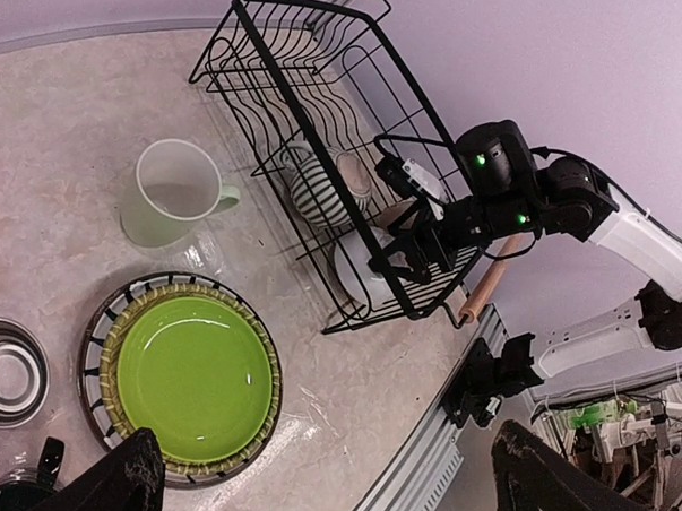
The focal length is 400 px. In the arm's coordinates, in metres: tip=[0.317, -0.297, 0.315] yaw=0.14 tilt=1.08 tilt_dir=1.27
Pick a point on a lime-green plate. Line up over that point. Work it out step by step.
Lime-green plate: pixel (192, 375)
Spot straight below the gripper: (116, 430)
Error right in the image ≈ 0.060 m
Error up in the image ≈ 0.058 m
Image right, in the arm's axes = (cos(yaw), sin(yaw)) = (cos(0.14), sin(0.14)) = (0.990, 0.140)
Image up, in the arm's axes = (-sin(yaw), cos(yaw)) = (-0.140, 0.990)
Move = error right · image right + error up · image up = 0.060 · (0.990, 0.140) + 0.058 · (-0.140, 0.990) = (0.051, 0.066) m
New position = tip + move = (0.317, -0.297) + (0.051, 0.066) = (0.368, -0.231) m
Distance to move = √(0.051² + 0.066²) = 0.083 m
Lined up before moving (within 0.02 m)? 0.083 ≥ 0.02, so no
